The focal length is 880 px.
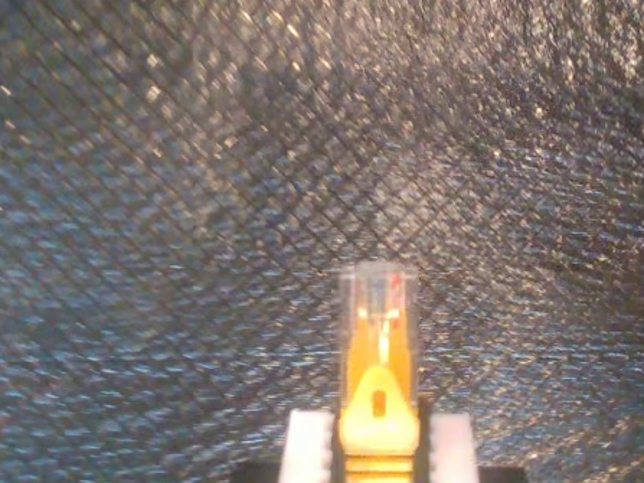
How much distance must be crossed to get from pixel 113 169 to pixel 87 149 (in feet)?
0.043

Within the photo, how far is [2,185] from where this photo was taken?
0.369 meters

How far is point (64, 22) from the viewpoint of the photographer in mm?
367

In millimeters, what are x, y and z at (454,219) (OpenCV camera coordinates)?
(55, -9, 362)

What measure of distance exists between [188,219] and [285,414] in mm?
89

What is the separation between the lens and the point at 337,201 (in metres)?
0.364

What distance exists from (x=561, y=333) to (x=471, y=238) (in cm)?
5.4

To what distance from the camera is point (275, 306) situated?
364 mm

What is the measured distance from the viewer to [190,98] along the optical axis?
1.201 ft

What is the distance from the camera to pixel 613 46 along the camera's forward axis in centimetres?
35.7

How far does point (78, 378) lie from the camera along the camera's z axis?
1.197ft

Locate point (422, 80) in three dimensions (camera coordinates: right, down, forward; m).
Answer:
(0.042, -0.067, 0.362)

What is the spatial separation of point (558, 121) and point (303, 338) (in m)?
0.139

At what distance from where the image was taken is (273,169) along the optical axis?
365 mm

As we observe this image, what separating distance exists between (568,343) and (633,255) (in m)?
0.046

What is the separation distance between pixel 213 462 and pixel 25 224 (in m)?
0.123

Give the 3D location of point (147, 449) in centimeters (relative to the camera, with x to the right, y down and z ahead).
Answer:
(-7.0, 8.4, 36.2)

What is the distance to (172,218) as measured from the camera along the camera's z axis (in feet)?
1.205
